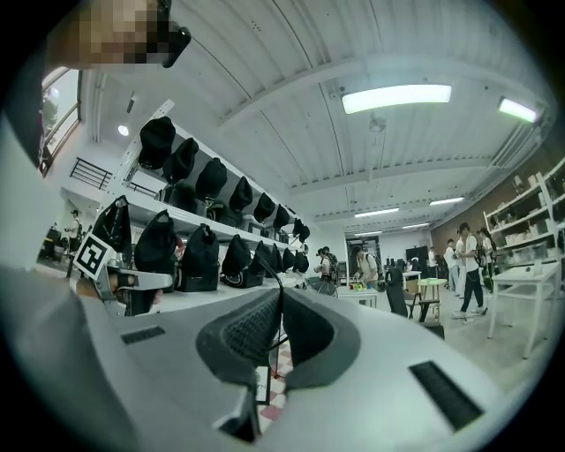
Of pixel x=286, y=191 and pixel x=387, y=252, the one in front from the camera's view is pixel x=286, y=191.
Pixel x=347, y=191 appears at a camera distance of 2.89 m.
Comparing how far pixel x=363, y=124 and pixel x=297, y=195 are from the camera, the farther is pixel x=297, y=195.
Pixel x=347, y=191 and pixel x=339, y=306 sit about 3.30 m from each other.
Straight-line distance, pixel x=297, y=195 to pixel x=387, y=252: 3.90 m.
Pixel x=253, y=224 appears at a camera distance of 1.22 m.
